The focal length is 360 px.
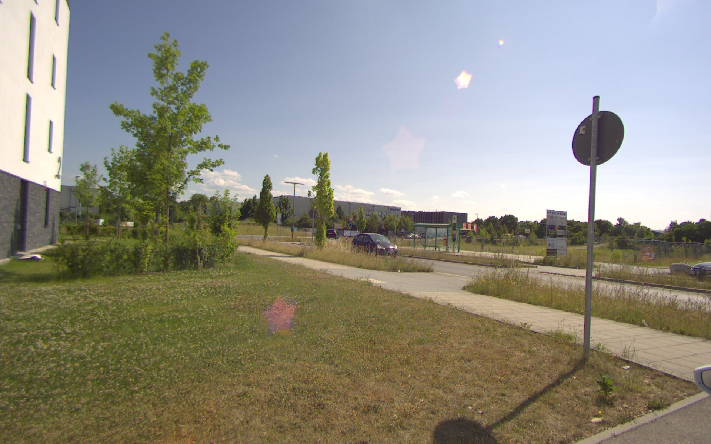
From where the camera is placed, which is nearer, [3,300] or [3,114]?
[3,300]

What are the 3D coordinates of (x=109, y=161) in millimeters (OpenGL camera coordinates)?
(-18922, 4655, -27724)

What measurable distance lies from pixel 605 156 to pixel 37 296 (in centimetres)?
867

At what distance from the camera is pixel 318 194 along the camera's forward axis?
21542mm

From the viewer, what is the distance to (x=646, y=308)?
7838mm

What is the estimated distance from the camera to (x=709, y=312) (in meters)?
7.11

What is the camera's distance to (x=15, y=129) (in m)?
13.8

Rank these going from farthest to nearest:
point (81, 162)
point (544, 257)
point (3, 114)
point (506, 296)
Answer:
point (81, 162) → point (544, 257) → point (3, 114) → point (506, 296)

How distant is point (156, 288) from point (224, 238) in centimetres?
464

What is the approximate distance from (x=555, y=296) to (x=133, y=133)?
12303mm

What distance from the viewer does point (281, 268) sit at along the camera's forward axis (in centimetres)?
1114

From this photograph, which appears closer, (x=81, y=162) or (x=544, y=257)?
(x=544, y=257)

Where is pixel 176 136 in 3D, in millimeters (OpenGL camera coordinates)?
(-5353, 2491, -10715)

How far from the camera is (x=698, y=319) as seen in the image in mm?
6305

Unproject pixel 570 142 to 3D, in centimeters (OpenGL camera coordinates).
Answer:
(256, 96, -439)

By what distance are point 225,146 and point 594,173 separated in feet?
34.2

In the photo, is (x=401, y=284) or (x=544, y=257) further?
(x=544, y=257)

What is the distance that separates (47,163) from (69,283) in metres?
15.9

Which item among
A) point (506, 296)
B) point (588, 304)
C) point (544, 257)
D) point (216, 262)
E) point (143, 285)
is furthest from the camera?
point (544, 257)

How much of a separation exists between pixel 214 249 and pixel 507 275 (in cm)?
899

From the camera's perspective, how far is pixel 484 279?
10.3 metres

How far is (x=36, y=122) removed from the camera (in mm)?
16566

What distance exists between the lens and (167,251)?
399 inches
